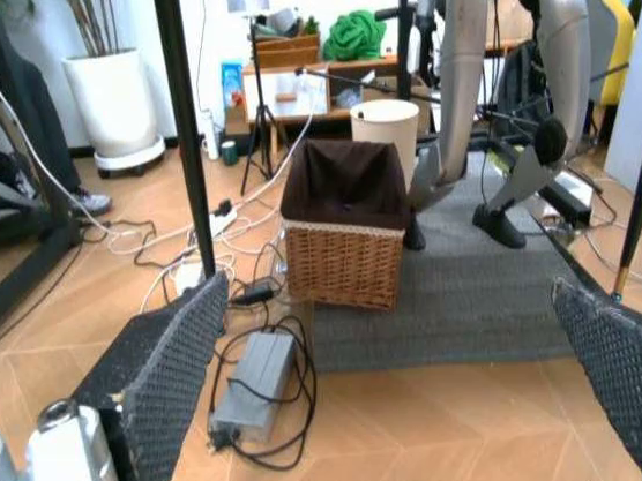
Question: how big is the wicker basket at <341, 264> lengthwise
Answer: 29.0 centimeters

